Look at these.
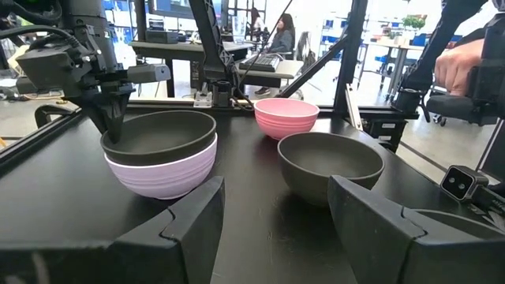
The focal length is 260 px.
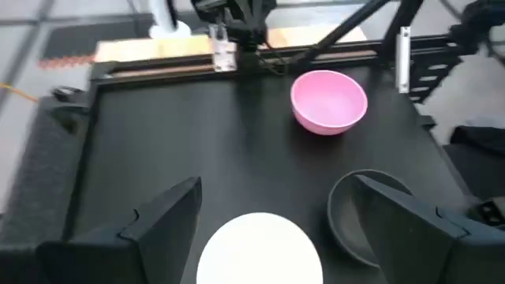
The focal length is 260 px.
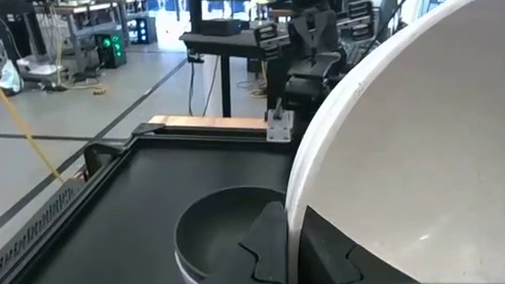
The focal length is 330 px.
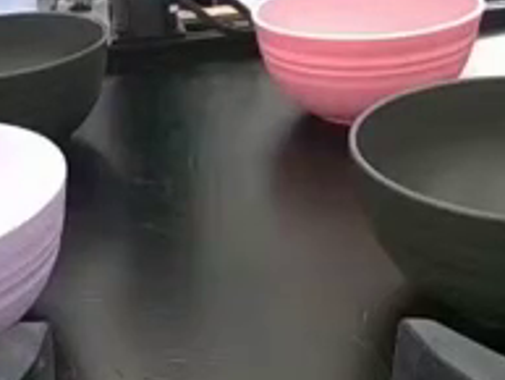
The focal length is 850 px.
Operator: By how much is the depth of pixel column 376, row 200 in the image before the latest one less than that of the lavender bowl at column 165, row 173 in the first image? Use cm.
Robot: 18cm
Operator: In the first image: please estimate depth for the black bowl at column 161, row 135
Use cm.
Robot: 42cm
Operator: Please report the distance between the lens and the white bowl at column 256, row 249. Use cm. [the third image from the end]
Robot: 32cm
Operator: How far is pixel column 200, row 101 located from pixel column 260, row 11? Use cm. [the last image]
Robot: 9cm
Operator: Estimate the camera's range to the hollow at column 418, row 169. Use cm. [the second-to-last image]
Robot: 14cm
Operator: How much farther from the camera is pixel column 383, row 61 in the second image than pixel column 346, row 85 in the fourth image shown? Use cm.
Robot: 13cm
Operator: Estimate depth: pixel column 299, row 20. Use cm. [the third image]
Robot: 51cm
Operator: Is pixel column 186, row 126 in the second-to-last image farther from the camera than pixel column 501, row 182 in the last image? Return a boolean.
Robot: true
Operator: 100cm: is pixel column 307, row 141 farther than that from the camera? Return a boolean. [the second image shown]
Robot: false
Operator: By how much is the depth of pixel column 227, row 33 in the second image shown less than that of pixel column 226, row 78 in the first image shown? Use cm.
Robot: 15cm
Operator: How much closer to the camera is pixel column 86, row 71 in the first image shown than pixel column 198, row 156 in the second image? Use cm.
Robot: 22cm
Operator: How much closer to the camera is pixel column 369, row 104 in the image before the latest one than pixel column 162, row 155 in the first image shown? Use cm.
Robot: 18cm
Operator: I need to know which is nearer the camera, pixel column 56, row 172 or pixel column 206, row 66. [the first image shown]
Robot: pixel column 56, row 172
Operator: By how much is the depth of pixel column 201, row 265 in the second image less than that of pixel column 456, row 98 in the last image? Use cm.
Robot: 11cm
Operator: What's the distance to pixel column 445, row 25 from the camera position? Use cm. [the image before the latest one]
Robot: 11cm
